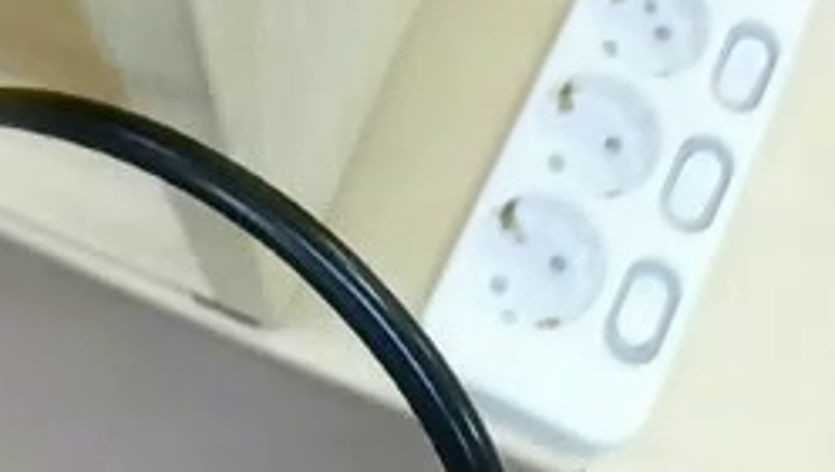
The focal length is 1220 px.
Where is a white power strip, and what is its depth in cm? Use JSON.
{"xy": [594, 234], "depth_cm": 34.4}
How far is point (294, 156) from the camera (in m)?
0.250
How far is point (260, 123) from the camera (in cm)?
20.8
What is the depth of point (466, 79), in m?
0.391
